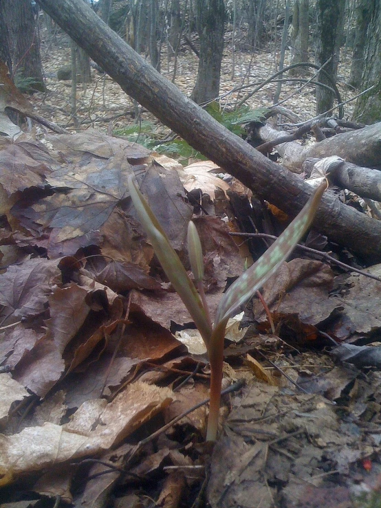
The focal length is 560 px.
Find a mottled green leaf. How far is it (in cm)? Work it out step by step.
Position in the image: (268, 260)
Opposite edges: (214, 325), (326, 183)
Apparent size = √((326 − 214)² + (325 − 183)²) = 181 px
Actual size ≈ 7.4 cm
Depth = focal length × actual size ÷ apparent size = 560 × 7.4 ÷ 181 = 22.9 cm
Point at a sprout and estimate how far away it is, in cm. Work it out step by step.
Position in the image: (232, 293)
Opposite edges: (207, 439), (324, 181)
Apparent size = √((324 − 207)² + (439 − 181)²) = 283 px
Actual size ≈ 11.7 cm
Depth = focal length × actual size ÷ apparent size = 560 × 11.7 ÷ 283 = 23.2 cm
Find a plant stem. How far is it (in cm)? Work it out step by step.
Position in the image: (216, 378)
Opposite edges: (212, 440), (220, 322)
Apparent size = √((220 − 212)² + (440 − 322)²) = 118 px
Actual size ≈ 5.3 cm
Depth = focal length × actual size ÷ apparent size = 560 × 5.3 ÷ 118 = 25.2 cm
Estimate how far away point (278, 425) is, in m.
0.26
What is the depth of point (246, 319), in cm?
37.0
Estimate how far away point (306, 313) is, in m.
0.36
